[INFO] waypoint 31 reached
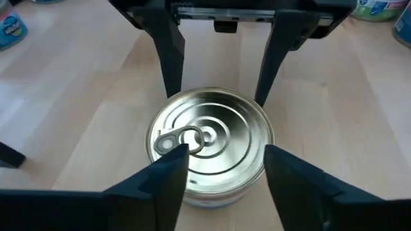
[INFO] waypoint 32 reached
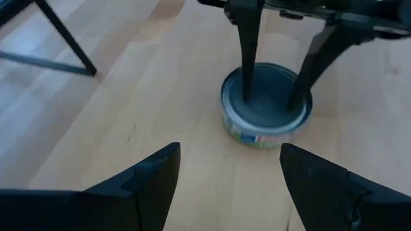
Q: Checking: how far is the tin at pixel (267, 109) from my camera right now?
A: Measured from the camera, the tin at pixel (267, 109) is 201 mm away.
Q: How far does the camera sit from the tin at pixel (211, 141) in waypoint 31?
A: The tin at pixel (211, 141) in waypoint 31 lies at roughly 138 mm from the camera.
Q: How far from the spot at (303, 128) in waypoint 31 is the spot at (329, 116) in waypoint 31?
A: The real-world distance between the spot at (329, 116) in waypoint 31 and the spot at (303, 128) in waypoint 31 is approximately 32 mm.
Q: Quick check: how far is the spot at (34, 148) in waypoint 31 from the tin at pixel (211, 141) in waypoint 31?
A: distance from the spot at (34, 148) in waypoint 31 to the tin at pixel (211, 141) in waypoint 31 is roughly 160 mm
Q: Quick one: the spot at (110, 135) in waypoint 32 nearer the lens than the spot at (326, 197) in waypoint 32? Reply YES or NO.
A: NO
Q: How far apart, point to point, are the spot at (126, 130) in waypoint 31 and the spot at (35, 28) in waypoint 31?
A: The segment joining the spot at (126, 130) in waypoint 31 and the spot at (35, 28) in waypoint 31 has a length of 247 mm.
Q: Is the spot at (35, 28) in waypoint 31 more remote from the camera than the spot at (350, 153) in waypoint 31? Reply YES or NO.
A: YES
